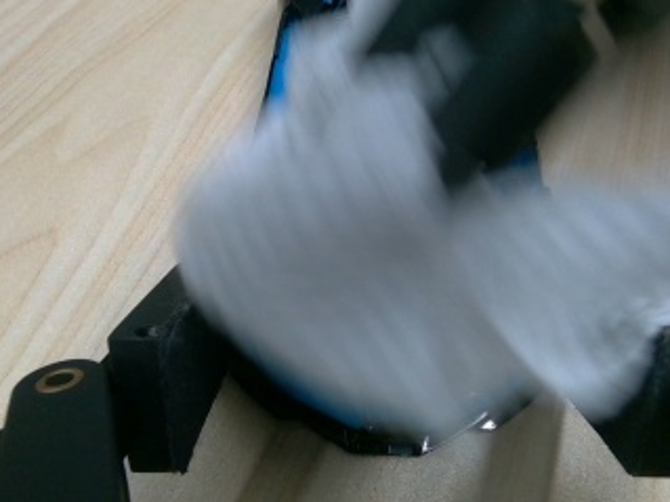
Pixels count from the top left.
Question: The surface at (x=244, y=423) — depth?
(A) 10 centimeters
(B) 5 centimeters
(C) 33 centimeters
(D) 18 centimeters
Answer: (A) 10 centimeters

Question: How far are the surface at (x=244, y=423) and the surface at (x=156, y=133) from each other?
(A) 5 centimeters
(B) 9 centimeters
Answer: (B) 9 centimeters

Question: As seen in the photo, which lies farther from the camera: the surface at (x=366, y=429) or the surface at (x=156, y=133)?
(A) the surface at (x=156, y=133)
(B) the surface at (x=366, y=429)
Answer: (A) the surface at (x=156, y=133)

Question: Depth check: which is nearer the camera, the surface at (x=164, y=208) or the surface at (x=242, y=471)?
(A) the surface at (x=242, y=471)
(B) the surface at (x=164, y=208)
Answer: (A) the surface at (x=242, y=471)

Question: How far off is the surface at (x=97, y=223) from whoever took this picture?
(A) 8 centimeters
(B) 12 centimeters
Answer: (B) 12 centimeters

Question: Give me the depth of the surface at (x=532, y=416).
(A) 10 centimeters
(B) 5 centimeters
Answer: (A) 10 centimeters

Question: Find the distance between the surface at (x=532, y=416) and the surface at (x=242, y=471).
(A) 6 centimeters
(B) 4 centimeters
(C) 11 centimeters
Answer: (A) 6 centimeters

